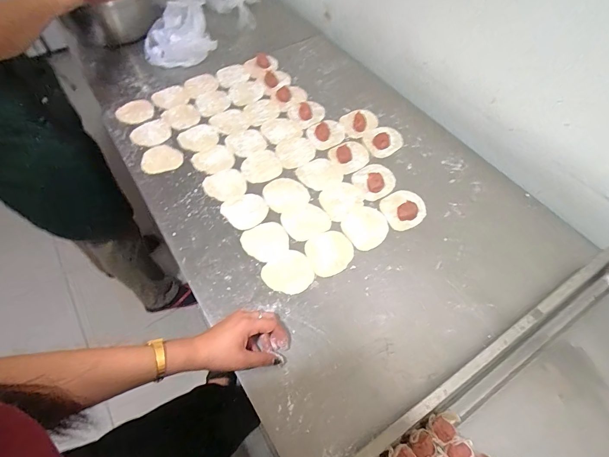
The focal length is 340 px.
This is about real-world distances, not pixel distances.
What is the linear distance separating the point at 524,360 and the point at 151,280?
1.091m

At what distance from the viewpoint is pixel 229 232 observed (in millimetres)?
599

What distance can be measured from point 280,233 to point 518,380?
40.7cm

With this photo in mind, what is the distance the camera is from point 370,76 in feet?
2.529

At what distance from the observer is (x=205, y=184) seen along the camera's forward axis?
652 mm

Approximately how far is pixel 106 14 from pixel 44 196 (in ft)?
1.582

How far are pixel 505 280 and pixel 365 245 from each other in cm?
22.8

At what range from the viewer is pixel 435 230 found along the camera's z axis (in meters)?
0.599

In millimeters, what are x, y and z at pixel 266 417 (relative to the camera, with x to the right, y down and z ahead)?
(-49, 245, 446)

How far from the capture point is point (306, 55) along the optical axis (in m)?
0.860

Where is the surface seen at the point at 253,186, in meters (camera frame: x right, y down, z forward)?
(-0.097, -0.080, 0.655)

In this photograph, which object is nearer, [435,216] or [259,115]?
[435,216]

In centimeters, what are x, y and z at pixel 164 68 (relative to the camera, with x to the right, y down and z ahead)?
(-34.2, -39.1, 84.2)

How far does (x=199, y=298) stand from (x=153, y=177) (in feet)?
0.901

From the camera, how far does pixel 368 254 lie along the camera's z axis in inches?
22.51

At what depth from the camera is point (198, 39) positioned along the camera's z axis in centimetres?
81.3

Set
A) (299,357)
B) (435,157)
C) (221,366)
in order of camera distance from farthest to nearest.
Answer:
(435,157), (299,357), (221,366)

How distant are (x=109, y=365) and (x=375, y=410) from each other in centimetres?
32.9

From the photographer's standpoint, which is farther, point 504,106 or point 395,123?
point 395,123

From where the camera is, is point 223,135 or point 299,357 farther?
point 223,135

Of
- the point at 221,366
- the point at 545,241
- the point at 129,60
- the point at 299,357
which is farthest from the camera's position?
the point at 129,60

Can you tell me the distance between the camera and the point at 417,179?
2.171 ft

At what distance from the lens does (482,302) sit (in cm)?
52.9
